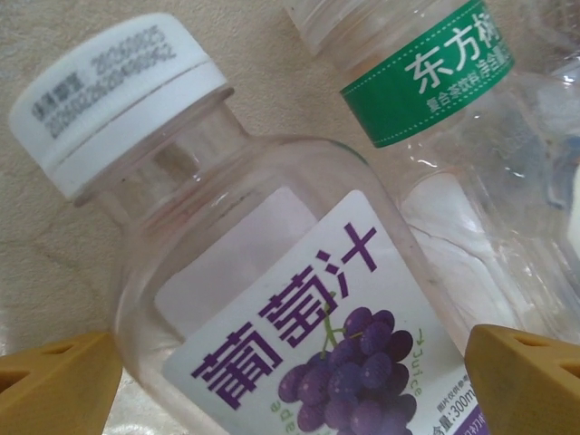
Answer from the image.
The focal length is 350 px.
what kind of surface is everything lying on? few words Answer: a beige, faintly patterned surface
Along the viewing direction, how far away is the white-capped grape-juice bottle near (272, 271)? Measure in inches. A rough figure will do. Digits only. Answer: 3
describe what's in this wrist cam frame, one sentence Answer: Clear plastic drink bottles lie on a beige surface, one with a white cap and a grape juice label and another with a green band with Chinese text, with yellow gripper fingers at the bottom corners.
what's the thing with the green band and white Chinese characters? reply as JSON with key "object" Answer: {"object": "clear plastic drink bottle"}
